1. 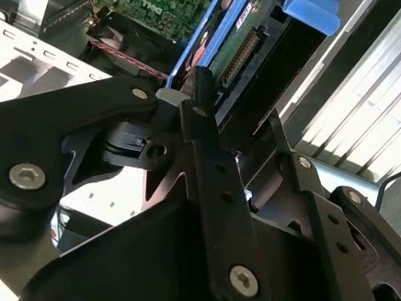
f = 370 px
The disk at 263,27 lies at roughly 12.3 centimeters from the camera.
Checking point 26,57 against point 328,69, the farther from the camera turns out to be point 26,57.
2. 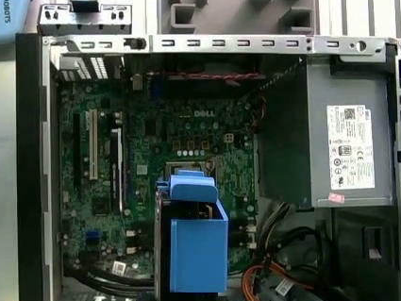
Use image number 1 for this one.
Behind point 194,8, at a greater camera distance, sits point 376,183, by 14.3 centimeters.
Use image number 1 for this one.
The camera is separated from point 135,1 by 43.7 centimeters.
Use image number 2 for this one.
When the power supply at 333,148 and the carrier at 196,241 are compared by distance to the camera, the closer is the carrier.
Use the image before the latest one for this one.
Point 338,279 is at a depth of 7.8 centimeters.
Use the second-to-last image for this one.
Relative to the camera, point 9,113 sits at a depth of 8.1 centimeters.
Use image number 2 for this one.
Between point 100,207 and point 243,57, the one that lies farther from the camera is point 100,207.
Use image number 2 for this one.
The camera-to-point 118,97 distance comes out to 46.3 centimeters.
